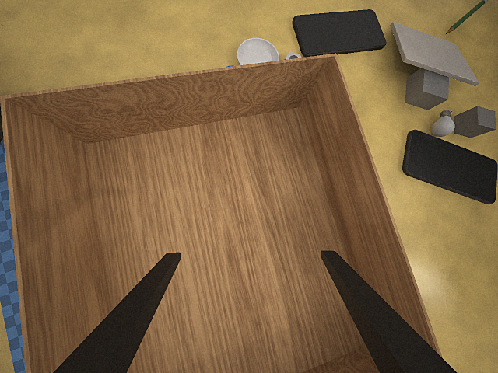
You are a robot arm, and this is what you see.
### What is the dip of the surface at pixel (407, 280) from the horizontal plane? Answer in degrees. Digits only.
90

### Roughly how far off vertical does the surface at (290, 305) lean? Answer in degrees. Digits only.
90

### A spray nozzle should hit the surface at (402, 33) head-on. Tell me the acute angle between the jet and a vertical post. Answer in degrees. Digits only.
17

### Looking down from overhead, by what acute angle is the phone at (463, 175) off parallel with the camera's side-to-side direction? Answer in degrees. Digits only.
18

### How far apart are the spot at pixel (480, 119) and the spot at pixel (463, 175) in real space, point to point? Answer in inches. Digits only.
3.4

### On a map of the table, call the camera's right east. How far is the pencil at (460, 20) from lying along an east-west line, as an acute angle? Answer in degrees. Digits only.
41

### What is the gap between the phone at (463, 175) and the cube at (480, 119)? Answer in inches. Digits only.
1.0

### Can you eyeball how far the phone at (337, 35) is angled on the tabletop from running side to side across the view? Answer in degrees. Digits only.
14

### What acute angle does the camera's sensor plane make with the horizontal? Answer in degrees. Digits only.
12

